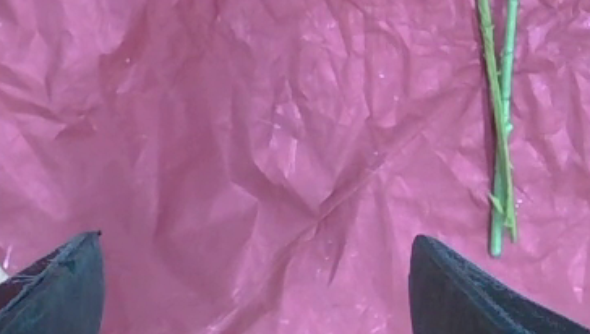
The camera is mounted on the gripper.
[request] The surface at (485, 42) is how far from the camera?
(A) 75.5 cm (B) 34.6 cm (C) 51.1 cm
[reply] B
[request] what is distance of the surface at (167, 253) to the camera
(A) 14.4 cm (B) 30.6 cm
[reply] B
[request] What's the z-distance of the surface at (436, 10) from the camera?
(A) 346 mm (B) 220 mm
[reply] A
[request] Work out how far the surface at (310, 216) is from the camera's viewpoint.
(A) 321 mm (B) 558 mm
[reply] A
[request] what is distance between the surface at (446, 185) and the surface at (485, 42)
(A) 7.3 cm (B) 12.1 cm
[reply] A
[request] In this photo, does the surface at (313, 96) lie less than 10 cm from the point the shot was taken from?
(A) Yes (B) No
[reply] B
